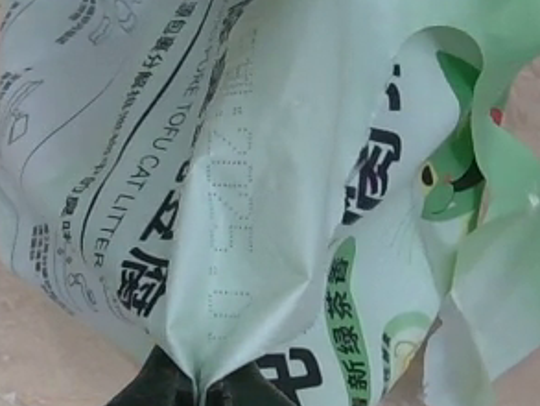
camera depth of pixel [26, 80]: 6.9 in
camera depth of pixel [402, 331]: 8.2 in
camera depth of pixel [223, 353]: 4.2 in
